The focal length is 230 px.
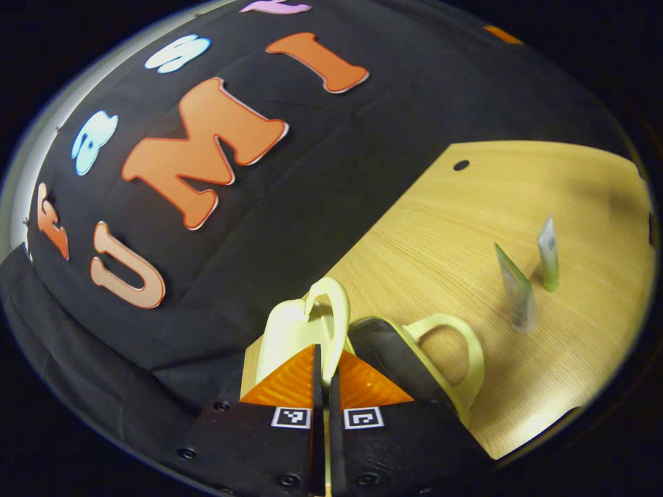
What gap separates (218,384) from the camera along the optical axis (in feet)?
1.98

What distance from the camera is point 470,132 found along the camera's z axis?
0.52 m

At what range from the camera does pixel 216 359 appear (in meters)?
0.59

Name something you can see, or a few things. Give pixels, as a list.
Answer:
- slimmer white tube (548, 254)
- larger frosted tube (516, 290)
- bench (435, 228)
- pale yellow suitcase (297, 331)

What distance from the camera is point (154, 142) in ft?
1.00

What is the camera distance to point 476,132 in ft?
1.69
